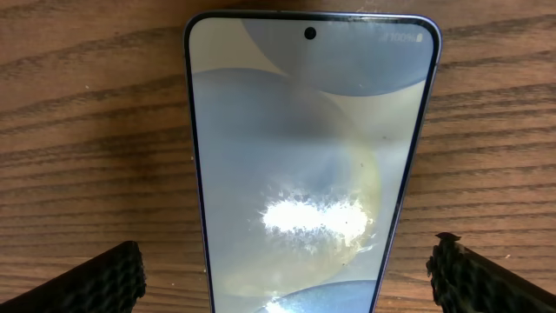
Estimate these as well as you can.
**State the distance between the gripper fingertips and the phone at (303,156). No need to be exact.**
Approximately 3 centimetres.

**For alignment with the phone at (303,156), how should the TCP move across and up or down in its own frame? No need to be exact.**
1 centimetre to the right and 3 centimetres up.

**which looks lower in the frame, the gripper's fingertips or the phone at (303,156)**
The gripper's fingertips are lower in the frame.

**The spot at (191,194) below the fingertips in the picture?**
No.

